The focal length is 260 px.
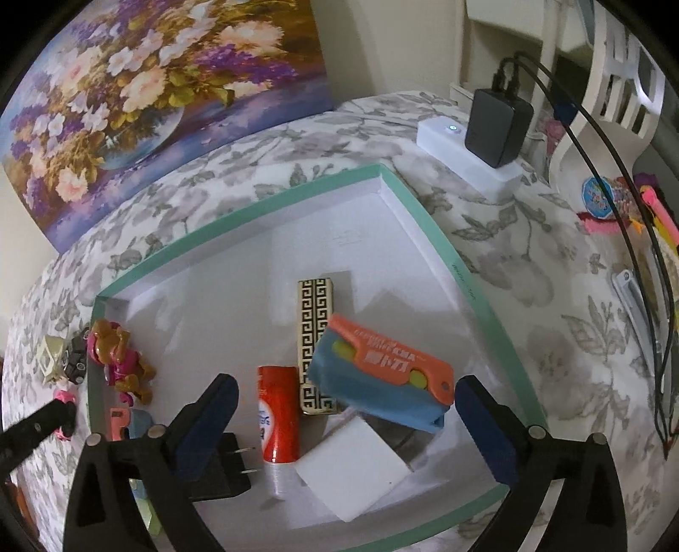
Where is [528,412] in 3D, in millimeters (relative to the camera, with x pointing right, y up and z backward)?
(102, -63, -107)

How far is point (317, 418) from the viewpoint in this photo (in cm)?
13.7

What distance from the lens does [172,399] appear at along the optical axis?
149 mm

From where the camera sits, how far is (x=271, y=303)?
0.173m

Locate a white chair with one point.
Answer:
(624,94)

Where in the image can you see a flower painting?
(149,106)

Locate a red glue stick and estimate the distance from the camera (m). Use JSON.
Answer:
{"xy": [278, 416], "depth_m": 0.117}

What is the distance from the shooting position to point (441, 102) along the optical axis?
0.305 m

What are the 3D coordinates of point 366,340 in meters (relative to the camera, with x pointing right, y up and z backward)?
(0.010, -0.019, -0.116)

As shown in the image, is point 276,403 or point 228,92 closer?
point 276,403

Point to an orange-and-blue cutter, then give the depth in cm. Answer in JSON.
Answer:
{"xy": [382, 370], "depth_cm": 11.1}

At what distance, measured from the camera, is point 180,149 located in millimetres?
275

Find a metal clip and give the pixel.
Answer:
(637, 306)

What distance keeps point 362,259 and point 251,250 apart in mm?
88

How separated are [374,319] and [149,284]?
0.201m

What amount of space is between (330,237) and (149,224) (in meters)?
0.234

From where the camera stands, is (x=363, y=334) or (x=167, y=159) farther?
(x=167, y=159)

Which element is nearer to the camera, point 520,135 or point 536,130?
point 520,135

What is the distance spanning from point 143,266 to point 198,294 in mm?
63

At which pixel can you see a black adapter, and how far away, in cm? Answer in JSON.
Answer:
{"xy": [497, 128], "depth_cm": 14.9}

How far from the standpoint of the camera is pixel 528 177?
0.706ft

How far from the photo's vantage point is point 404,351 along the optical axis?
4.62 inches

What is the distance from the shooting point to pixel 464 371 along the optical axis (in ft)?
0.459
